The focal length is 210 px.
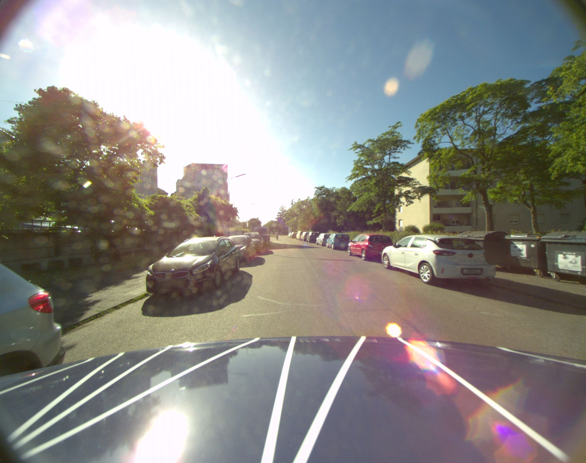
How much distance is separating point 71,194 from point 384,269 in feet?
45.4

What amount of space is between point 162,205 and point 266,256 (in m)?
8.79

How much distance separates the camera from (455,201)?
32267mm

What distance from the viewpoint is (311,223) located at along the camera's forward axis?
51.0 m

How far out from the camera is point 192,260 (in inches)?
235

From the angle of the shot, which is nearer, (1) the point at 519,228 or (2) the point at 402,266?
(2) the point at 402,266

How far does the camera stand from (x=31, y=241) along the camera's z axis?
8049mm

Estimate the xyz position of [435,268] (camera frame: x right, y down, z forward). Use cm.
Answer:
(387, 94, 563)

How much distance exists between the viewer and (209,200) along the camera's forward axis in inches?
868

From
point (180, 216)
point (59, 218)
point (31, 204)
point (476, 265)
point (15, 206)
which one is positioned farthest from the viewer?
point (180, 216)

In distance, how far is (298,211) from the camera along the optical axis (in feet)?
240

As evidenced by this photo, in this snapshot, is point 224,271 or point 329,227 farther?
point 329,227

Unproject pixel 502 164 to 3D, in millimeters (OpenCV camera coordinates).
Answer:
(14881, -4956, 14672)

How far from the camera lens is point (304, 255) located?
48.2 feet

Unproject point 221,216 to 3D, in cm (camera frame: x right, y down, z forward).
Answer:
(-756, -181, 2140)

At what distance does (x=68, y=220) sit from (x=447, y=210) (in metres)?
39.1

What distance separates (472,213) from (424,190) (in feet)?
52.9

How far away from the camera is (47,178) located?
7.41 meters

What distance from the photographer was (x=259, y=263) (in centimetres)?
1127

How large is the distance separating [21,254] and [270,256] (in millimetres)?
11001

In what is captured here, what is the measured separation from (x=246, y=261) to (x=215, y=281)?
5.27 m

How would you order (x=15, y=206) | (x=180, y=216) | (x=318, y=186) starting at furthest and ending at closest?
(x=318, y=186) → (x=180, y=216) → (x=15, y=206)

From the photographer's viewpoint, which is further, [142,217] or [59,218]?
[142,217]
